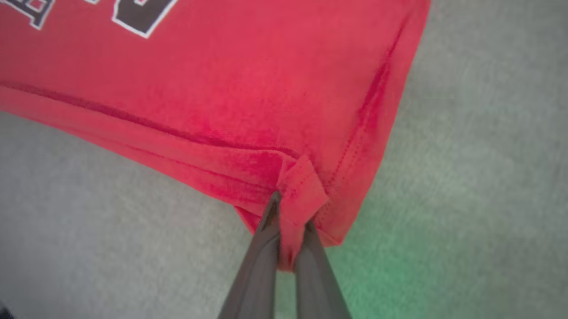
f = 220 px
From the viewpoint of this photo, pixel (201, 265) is 0.110 meters away.
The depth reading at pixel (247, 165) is 0.108 meters.
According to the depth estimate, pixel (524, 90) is 0.107 meters from the camera.
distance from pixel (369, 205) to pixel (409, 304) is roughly 0.047 meters
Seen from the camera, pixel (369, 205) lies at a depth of 0.105 meters.
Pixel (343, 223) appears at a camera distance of 0.105 meters.
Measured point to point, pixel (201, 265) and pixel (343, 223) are 0.073 meters apart.
